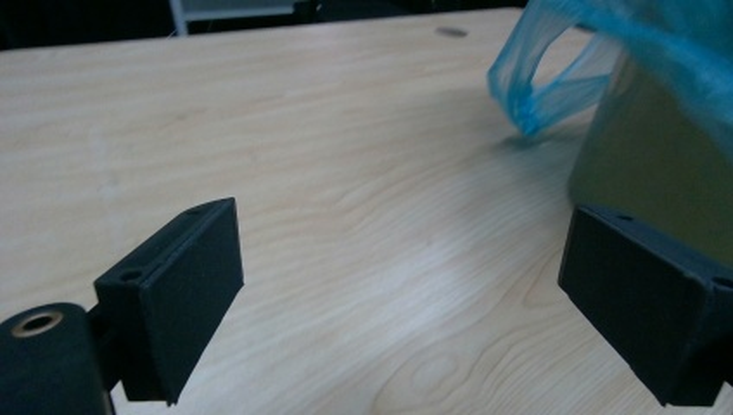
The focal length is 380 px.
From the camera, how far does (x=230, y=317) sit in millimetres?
177

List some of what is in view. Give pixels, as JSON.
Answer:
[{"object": "blue bag", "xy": [555, 73]}]

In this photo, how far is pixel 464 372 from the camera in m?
0.17

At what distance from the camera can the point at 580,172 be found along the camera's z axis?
25.7cm

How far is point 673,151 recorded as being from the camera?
0.18m

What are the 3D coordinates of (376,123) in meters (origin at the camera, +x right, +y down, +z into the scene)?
(0.008, -0.074, 0.331)

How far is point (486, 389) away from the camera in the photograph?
16.1 centimetres

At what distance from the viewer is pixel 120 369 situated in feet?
0.21

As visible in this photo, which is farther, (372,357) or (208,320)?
(372,357)

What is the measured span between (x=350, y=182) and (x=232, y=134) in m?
0.11

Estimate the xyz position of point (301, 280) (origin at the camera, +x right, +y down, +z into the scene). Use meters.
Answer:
(-0.034, 0.038, 0.196)

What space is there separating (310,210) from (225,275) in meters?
0.15

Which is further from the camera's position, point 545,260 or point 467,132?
point 467,132

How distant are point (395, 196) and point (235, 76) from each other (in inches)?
9.24

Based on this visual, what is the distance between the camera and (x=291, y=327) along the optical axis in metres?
0.17

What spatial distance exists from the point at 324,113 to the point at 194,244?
27.7 cm

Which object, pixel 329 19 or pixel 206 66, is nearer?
pixel 206 66

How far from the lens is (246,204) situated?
0.24 m
